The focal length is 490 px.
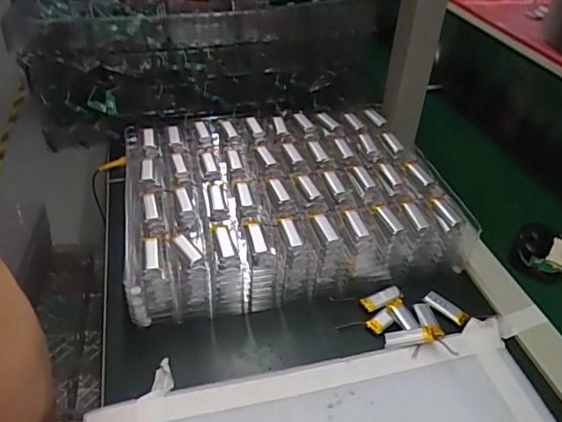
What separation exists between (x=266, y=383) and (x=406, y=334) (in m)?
0.127

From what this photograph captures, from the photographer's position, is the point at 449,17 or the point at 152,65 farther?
the point at 449,17

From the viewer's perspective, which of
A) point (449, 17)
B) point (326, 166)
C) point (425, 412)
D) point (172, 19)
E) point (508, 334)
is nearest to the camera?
point (425, 412)

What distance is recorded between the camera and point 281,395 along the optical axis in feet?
1.230

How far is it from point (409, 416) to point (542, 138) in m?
0.851

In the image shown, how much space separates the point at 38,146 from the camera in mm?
646

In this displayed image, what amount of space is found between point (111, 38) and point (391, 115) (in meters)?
0.359

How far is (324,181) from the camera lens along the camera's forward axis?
0.503 m

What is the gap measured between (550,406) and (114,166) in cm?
53.5

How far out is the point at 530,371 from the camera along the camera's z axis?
413mm

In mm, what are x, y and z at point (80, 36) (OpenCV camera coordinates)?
(-242, -210, 591)

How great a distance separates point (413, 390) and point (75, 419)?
1.572 ft

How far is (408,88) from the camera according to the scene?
567mm

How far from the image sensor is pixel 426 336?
0.412m

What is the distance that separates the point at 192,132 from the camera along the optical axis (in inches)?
22.75

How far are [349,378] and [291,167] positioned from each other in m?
0.229

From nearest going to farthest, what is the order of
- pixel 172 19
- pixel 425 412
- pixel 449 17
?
1. pixel 425 412
2. pixel 172 19
3. pixel 449 17

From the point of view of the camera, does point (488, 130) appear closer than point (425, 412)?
No

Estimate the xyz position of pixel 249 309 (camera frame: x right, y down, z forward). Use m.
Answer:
(-0.029, 0.091, 0.452)

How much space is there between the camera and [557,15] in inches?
40.05

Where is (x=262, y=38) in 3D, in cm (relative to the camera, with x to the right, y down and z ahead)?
(-2.5, -23.2, 66.0)

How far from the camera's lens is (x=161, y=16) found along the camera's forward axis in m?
0.615

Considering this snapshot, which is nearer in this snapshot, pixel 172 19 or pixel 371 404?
pixel 371 404
